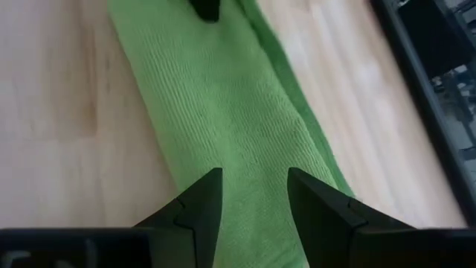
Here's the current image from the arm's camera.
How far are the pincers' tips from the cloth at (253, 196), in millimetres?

31 mm

